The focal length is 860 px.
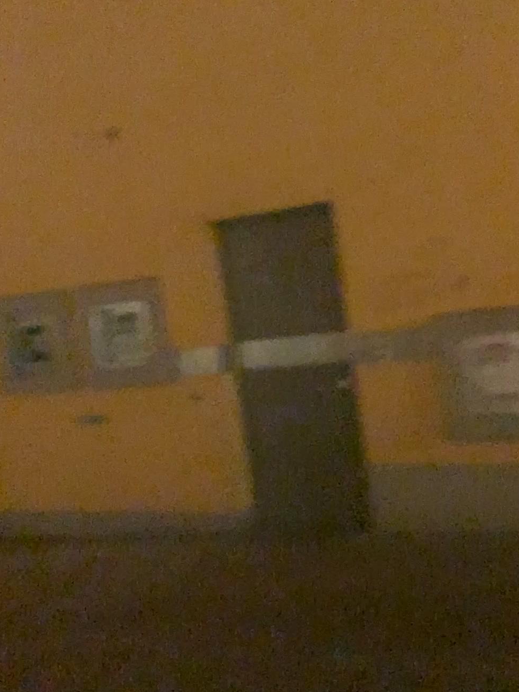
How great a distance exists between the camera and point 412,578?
14.3ft

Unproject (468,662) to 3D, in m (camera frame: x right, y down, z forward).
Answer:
(0.81, 1.23, 3.35)

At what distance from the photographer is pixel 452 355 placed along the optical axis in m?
4.79

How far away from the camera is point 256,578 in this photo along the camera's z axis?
4774 mm

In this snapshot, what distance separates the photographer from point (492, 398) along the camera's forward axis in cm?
470

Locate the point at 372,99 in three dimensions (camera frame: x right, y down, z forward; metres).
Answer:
(0.64, -1.39, 4.82)

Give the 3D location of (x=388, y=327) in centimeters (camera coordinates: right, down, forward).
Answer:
(75, -11, 496)

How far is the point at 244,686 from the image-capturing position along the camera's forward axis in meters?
3.49

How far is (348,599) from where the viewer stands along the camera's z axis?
4235 millimetres

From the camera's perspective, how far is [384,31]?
186 inches

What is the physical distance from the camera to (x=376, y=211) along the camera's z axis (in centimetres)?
491

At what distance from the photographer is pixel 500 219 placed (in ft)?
14.9
